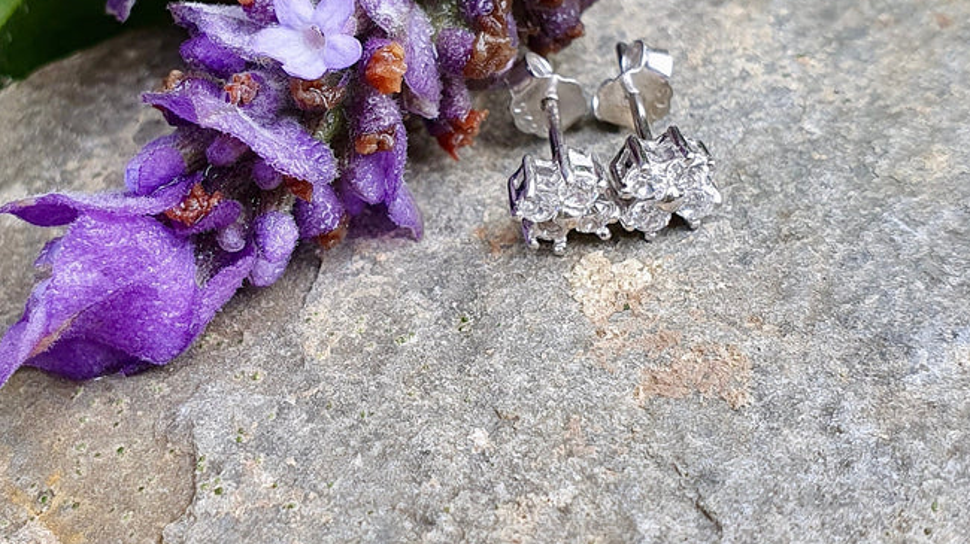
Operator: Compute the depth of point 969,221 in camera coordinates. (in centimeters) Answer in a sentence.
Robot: The distance between the lens and point 969,221 is 12.4 centimeters.
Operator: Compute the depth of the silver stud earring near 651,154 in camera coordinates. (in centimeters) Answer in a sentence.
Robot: The distance between the lens and the silver stud earring near 651,154 is 12.5 centimeters.
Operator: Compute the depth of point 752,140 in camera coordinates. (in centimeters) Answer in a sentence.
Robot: The distance between the lens and point 752,140 is 13.0 centimeters.
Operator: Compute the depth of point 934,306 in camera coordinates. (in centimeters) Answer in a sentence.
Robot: The distance between the lens and point 934,306 is 11.9 centimeters.
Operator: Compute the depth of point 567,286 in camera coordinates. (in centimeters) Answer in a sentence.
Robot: The distance between the lens and point 567,286 is 12.3 centimeters.
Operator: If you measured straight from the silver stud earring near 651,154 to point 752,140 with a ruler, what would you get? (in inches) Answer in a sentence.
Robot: The segment joining the silver stud earring near 651,154 and point 752,140 has a length of 0.4 inches.
